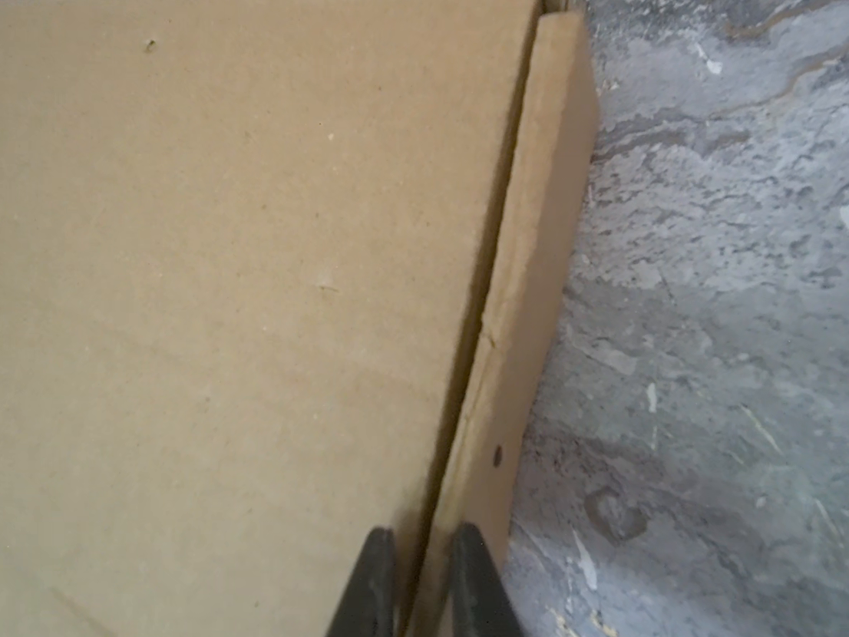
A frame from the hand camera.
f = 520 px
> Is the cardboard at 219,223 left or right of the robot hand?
left
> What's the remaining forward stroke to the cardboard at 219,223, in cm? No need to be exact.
6
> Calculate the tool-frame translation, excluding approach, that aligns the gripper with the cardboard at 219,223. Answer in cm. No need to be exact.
5 left and 4 up
